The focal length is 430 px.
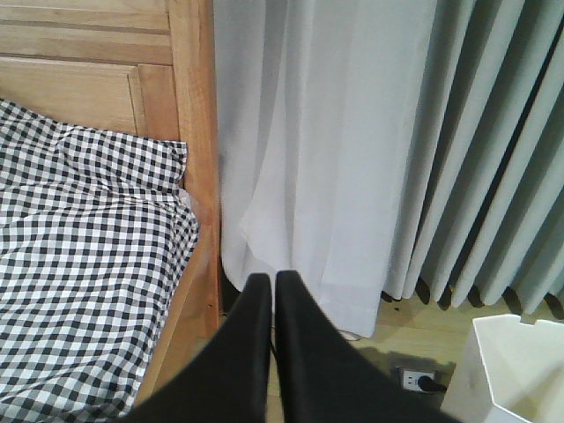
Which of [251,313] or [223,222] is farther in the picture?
[223,222]

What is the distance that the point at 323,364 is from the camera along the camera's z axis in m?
0.074

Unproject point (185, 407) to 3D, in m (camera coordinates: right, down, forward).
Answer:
(-0.012, 0.030, 0.061)

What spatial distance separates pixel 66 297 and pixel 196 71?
0.424 m

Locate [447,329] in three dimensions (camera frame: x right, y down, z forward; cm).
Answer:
(50.8, 39.5, 127.4)

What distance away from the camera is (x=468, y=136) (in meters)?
1.009

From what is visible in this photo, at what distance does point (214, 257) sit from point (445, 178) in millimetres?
589

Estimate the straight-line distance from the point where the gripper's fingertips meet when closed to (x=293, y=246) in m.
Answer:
0.891

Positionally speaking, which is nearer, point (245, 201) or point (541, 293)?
point (245, 201)

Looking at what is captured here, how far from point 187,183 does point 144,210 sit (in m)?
0.174

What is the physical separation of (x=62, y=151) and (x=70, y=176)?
0.054m

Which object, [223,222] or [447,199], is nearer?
[223,222]

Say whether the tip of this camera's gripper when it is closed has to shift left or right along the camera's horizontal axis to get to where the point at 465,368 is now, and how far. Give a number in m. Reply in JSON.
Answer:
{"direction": "right", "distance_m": 0.305}

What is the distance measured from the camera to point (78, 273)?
65.9 centimetres

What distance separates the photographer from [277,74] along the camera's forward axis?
0.900 meters

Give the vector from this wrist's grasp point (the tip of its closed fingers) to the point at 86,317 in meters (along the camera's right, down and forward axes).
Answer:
(-0.251, 0.139, 0.477)

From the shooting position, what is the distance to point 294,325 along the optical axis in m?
0.088

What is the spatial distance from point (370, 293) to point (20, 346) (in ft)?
2.564

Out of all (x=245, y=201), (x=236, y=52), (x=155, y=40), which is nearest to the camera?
(x=155, y=40)

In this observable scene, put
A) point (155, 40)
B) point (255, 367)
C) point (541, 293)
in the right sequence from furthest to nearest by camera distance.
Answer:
1. point (541, 293)
2. point (155, 40)
3. point (255, 367)

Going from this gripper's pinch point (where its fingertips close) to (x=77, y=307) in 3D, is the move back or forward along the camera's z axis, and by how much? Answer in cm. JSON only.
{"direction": "forward", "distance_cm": 49.0}

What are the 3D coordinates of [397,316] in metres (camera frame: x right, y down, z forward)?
(0.372, 0.369, 1.305)

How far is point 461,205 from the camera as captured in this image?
114.2cm

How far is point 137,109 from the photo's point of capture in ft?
2.764

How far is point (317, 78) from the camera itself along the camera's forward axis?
2.751 feet

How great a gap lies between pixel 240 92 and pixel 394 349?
81.1 centimetres

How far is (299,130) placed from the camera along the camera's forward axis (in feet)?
2.868
